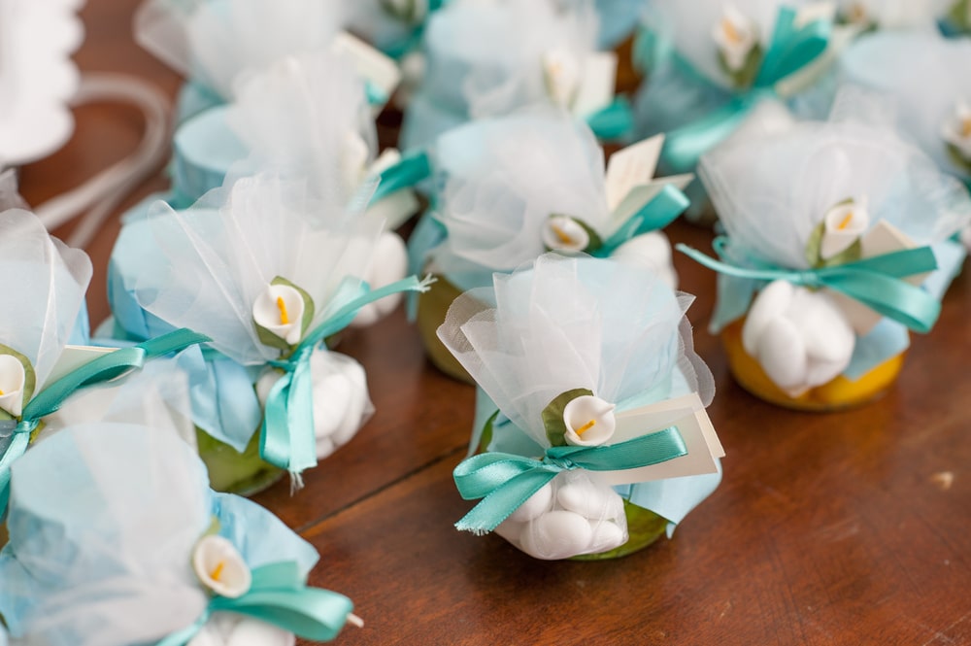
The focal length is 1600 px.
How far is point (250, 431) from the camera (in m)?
0.530
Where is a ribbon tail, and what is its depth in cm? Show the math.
Position in the image: (301, 422)
Edges: (299, 488), (301, 361)
Size in the image = √((301 - 299)² + (488 - 361)²) = 127 px
Physical size ≈ 4.1 cm
Distance = focal length × physical size / size in the image = 1600 × 4.1 / 127 = 51.7 cm
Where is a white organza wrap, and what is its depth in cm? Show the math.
Position in the image: (569, 356)
Edges: (563, 557), (584, 256)
Size in the image = √((584 - 563)² + (557 - 256)²) = 302 px
Physical size ≈ 9.3 cm
Distance = focal length × physical size / size in the image = 1600 × 9.3 / 302 = 49.3 cm
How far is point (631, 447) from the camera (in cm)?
49.1
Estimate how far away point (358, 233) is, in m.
0.543
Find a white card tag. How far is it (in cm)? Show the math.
Position in the image: (687, 429)
Edges: (597, 472), (714, 429)
Size in the image = √((714 - 597)² + (472 - 429)²) = 125 px
Physical size ≈ 3.8 cm
Distance = focal length × physical size / size in the image = 1600 × 3.8 / 125 = 48.6 cm
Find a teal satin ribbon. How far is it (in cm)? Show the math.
Position in the image: (857, 282)
Edges: (675, 247), (939, 303)
Size in the image = √((939 - 675)² + (303 - 247)²) = 270 px
Physical size ≈ 9.5 cm
Distance = focal length × physical size / size in the image = 1600 × 9.5 / 270 = 56.3 cm
